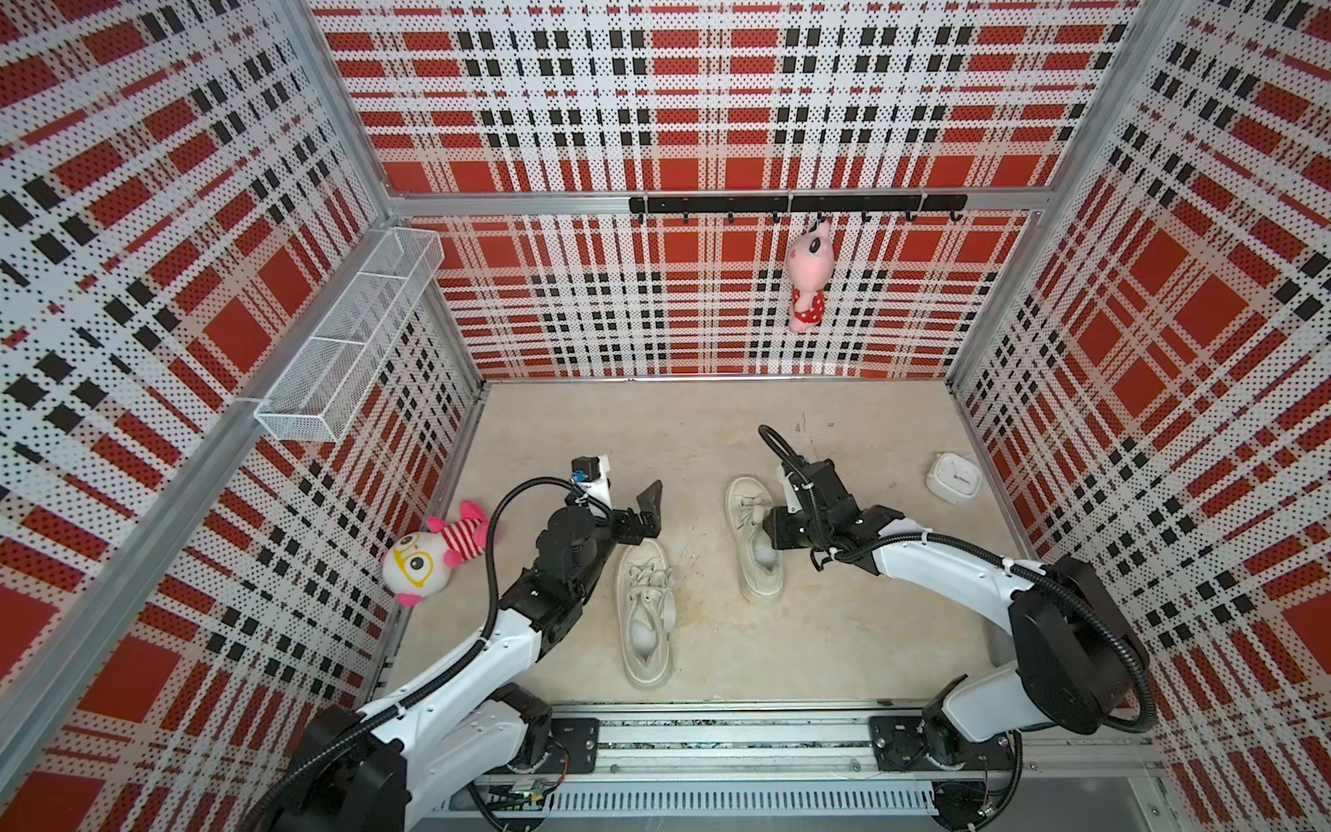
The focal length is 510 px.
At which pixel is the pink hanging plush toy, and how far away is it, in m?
(810, 262), 0.927 m
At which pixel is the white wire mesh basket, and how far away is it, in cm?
(316, 399), 69.6 cm
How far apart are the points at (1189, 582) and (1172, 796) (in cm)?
31.1
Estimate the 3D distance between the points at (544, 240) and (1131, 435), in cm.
105.8
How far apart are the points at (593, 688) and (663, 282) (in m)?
0.783
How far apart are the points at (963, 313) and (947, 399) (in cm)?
20.5
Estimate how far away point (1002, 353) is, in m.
1.103
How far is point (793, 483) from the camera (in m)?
0.712
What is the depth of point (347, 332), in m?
0.779
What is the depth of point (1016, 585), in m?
0.475
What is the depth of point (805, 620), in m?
0.874
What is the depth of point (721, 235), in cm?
99.1
